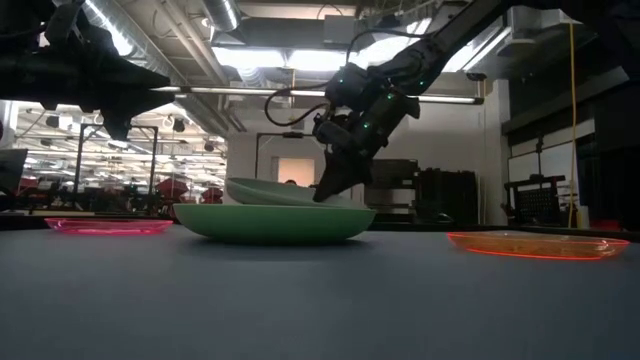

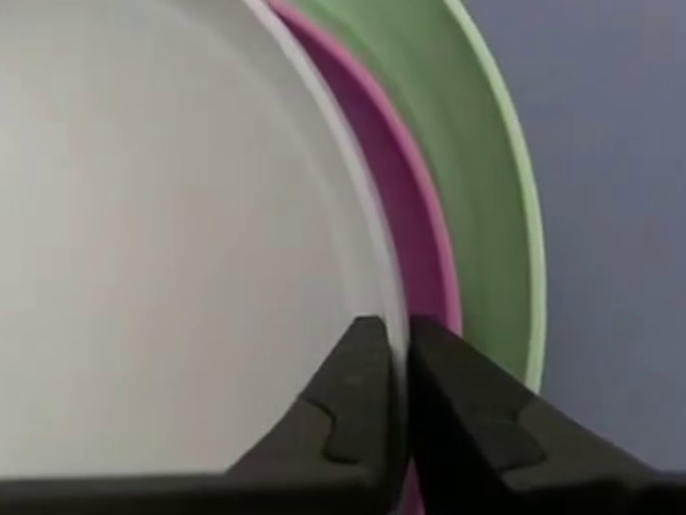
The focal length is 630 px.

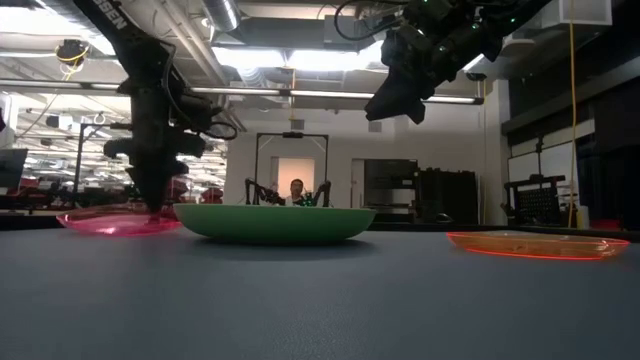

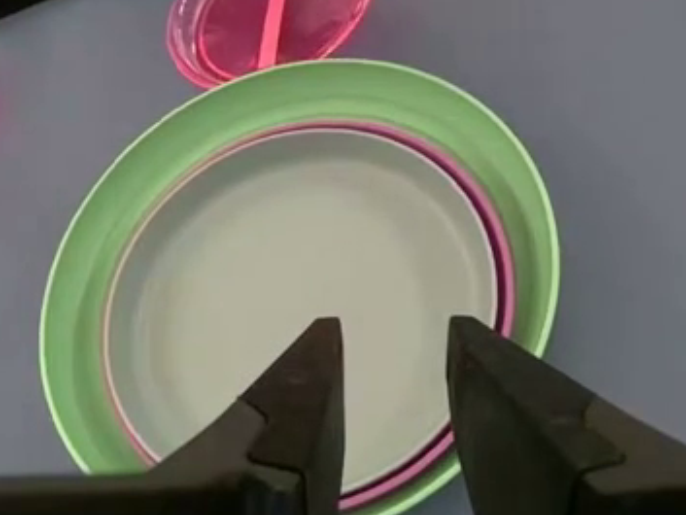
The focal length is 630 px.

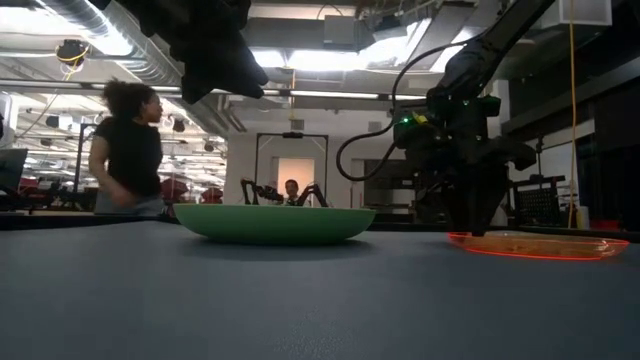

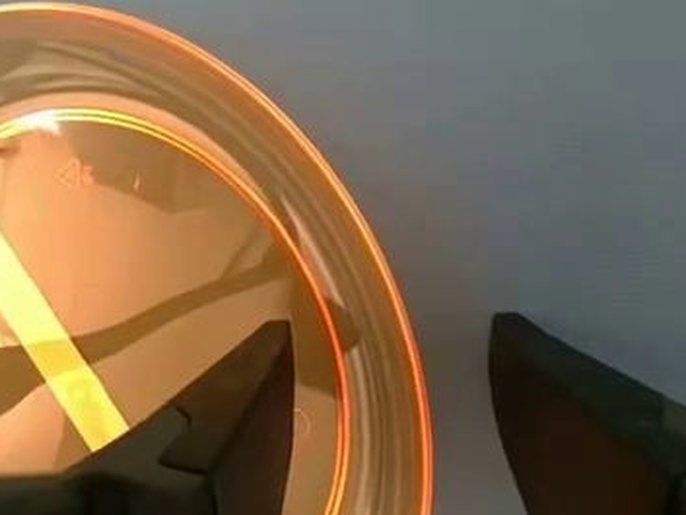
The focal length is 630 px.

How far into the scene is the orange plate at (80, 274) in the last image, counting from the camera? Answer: approximately 135 millimetres
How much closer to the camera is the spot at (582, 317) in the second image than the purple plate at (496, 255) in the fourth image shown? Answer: 124 millimetres
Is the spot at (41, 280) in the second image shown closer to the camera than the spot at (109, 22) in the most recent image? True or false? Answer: false
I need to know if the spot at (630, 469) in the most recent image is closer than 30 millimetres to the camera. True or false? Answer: false
